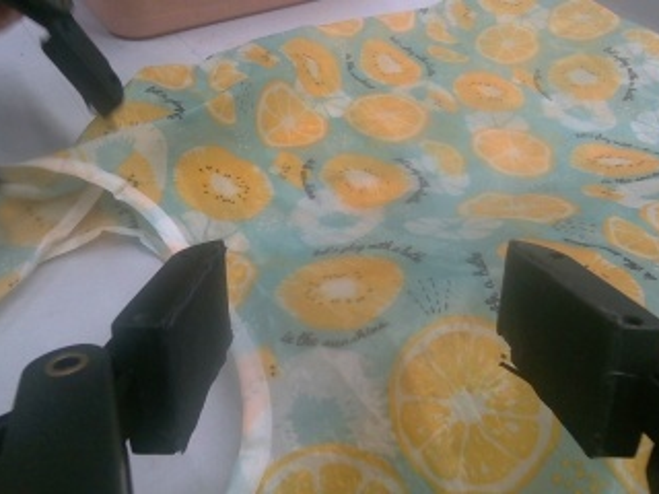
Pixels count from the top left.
<question>Work out which of pixel (209, 178) and the printed cloth at (342, 278) is closer to the camera.
(A) the printed cloth at (342, 278)
(B) pixel (209, 178)</question>
<answer>(A) the printed cloth at (342, 278)</answer>
<question>Work out which of pixel (470, 95) and pixel (532, 196) is closer to the camera.
(A) pixel (532, 196)
(B) pixel (470, 95)</question>
<answer>(A) pixel (532, 196)</answer>
<question>Work out which of pixel (414, 124) and pixel (29, 245) is closer to the camera.
(A) pixel (414, 124)
(B) pixel (29, 245)</question>
<answer>(B) pixel (29, 245)</answer>
<question>Work out which of pixel (625, 134) and pixel (256, 334) is closer to the camera.
(A) pixel (625, 134)
(B) pixel (256, 334)</question>
<answer>(B) pixel (256, 334)</answer>
